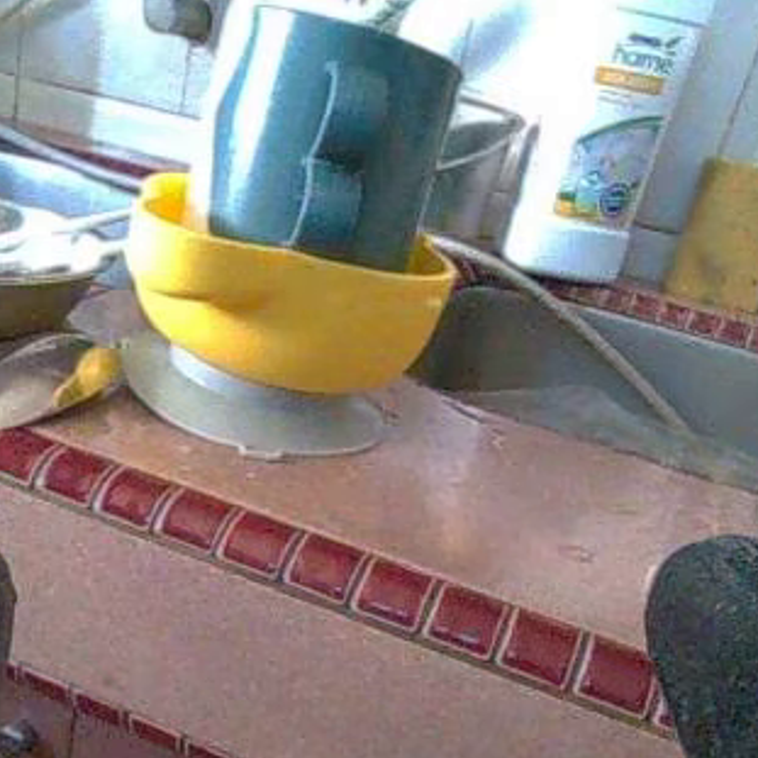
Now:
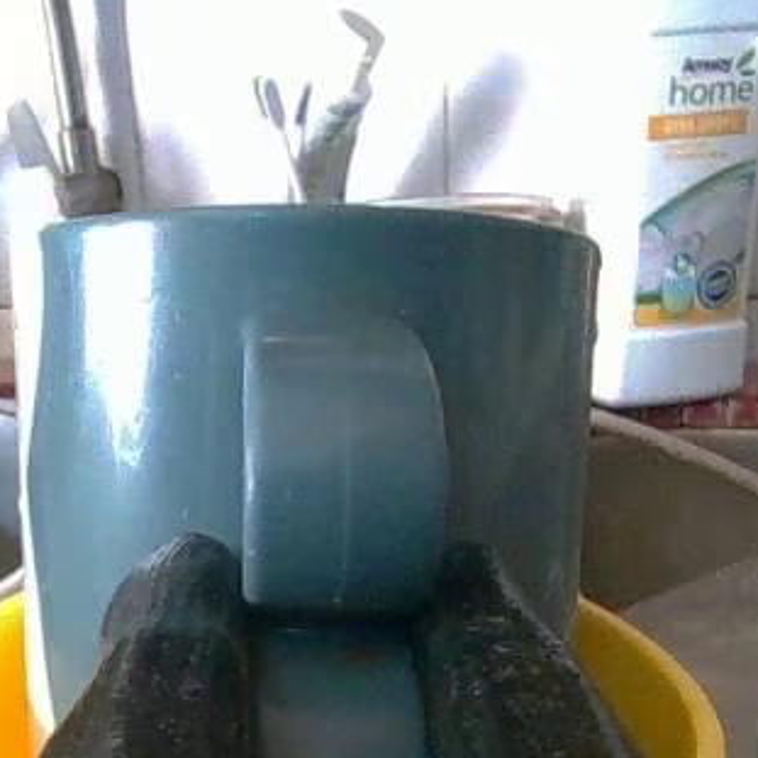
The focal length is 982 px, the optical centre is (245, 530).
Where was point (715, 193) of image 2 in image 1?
[628, 133]
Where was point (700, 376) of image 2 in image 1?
[588, 265]
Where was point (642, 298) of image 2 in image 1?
[562, 195]
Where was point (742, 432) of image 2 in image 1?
[606, 313]
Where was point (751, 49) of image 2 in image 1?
[677, 37]
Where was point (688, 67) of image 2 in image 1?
[631, 37]
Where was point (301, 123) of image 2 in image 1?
[363, 3]
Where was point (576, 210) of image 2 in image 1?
[537, 124]
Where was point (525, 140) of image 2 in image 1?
[520, 66]
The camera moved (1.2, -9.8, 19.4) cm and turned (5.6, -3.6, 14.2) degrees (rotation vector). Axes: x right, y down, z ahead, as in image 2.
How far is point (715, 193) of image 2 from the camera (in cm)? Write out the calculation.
Same point in image 1: (628, 133)
Lens distortion: small
Corrected for the turn = (628, 133) rotated by (-5.6, 3.6, -14.2) degrees = (587, 145)
Parallax in x = 587 − 715 = -128 px
Pixels from centre = 587 − 245 = 342 px
Depth = (focal length × move right − pixels from centre × move ahead) ÷ parallax = (982 × 1.2 − 342 × 19.4) ÷ (-128) = (1178.4 − 6634.8) ÷ (-128) = -5456.4 ÷ (-128) = 42.6 cm
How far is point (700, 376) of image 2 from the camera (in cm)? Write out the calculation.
Same point in image 1: (588, 265)
Lens distortion: small
Corrected for the turn = (588, 265) rotated by (-5.6, 3.6, -14.2) degrees = (584, 278)
Parallax in x = 584 − 700 = -116 px
Pixels from centre = 584 − 245 = 339 px
Depth = (focal length × move right − pixels from centre × move ahead) ÷ parallax = (982 × 1.2 − 339 × 19.4) ÷ (-116) = (1178.4 − 6576.6) ÷ (-116) = -5398.2 ÷ (-116) = 46.5 cm
